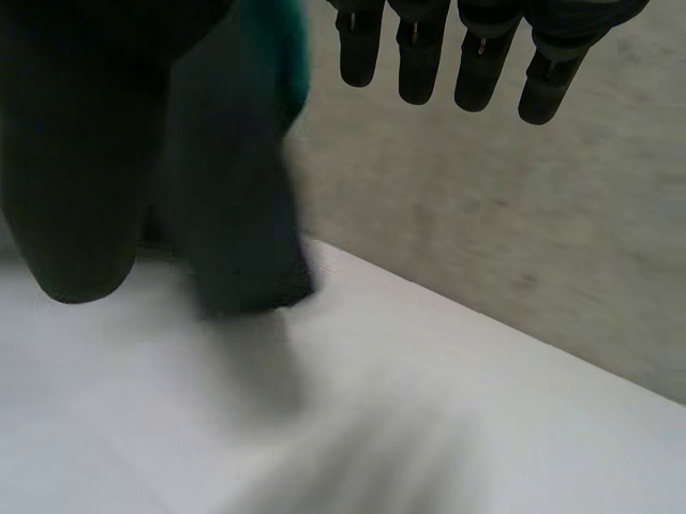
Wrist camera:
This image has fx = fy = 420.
The camera sees the spot at pixel (483, 243) at a depth of sixty-four centimetres.
Looking through the camera, the spot at pixel (369, 231) is about seventy-four centimetres away.
Of the spot at pixel (403, 288) and the spot at pixel (314, 20), the one nearer the lens is the spot at pixel (403, 288).
A straight line from the spot at pixel (525, 361) to the spot at pixel (403, 288) would be twenty centimetres long.
The image puts the spot at pixel (587, 131) at a depth of fifty-six centimetres.
